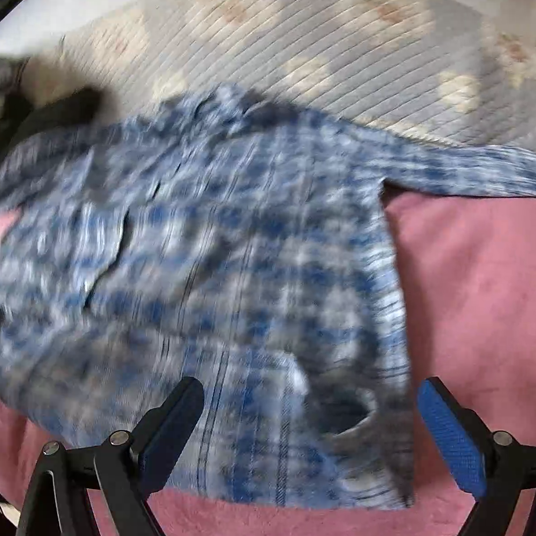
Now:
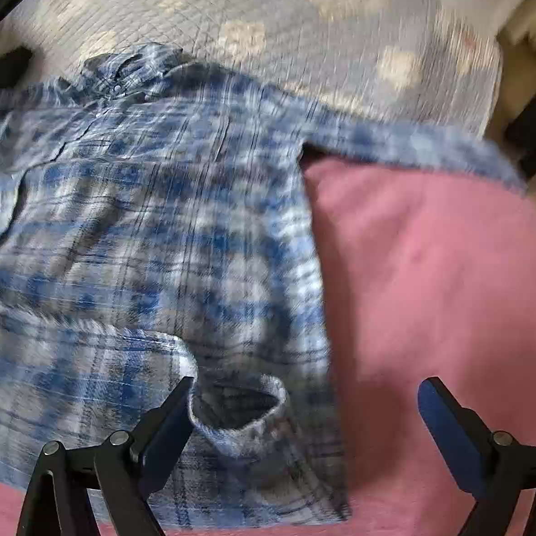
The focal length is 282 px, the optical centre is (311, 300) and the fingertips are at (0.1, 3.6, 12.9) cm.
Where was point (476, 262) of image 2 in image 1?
out of view
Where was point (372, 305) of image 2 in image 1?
[447, 330]
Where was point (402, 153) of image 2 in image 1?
[470, 184]
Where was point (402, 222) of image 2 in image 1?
[474, 253]
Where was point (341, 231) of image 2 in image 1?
[421, 264]
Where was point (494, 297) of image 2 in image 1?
out of view
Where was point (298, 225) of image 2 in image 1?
[384, 259]
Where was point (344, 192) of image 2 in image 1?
[423, 227]
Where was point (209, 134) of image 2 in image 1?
[297, 175]
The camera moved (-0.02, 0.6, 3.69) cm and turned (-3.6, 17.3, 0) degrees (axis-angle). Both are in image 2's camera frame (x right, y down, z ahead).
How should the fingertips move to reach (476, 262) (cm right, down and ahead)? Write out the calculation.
Match in image 1: out of view, so can't triangulate
Estimated depth ≈ 22.3 cm
Right of the camera ≈ 15.0 cm
Down from the camera ≈ -3.5 cm
From the fingertips = (right, down, depth) - fingertips = (15.0, -3.5, 22.3) - (0.1, 3.6, 12.9) = (14.9, -7.1, 9.4) cm
Would the fingertips close on that exact spot? no
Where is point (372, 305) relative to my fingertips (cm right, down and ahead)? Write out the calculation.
Match in image 1: (447, 330)
Lens distortion: too large to triangulate
Estimated depth ≈ 19.3 cm
Right of the camera = (x - centre x) * depth / focal length = (372 - 311) * 19.3 / 282 = 4.2 cm
Down from the camera = (y - centre y) * depth / focal length = (305 - 300) * 19.3 / 282 = 0.3 cm
From the fingertips = (right, down, depth) - fingertips = (4.2, 0.3, 19.3) - (0.1, 3.6, 12.9) = (4.1, -3.3, 6.4) cm
Would the fingertips close on that exact spot? no
